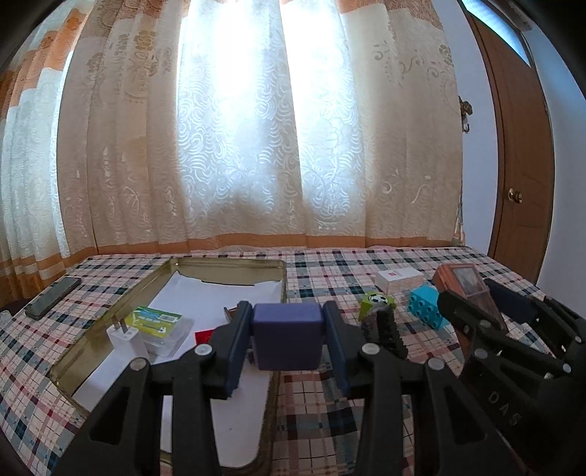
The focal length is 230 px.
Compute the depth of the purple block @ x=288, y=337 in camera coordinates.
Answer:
~0.110 m
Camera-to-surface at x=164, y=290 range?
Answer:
~0.314 m
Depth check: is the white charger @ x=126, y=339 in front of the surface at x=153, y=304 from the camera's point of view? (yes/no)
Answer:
yes
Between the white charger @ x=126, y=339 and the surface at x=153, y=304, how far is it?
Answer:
~0.134 m
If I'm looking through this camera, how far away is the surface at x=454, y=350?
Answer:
~0.196 m
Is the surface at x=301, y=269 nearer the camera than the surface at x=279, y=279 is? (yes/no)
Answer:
no
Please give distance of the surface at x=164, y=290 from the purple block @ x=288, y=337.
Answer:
~0.282 m
